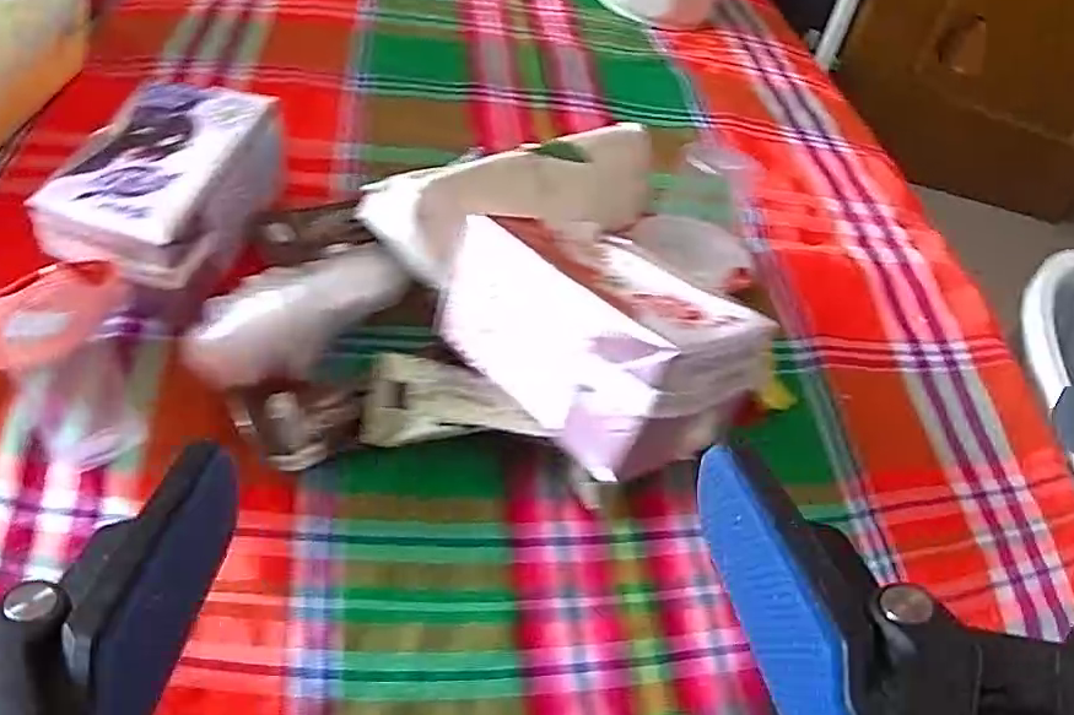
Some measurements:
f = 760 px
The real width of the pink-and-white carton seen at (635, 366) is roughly 3.2 in.
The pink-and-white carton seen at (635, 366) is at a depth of 6.2 in.
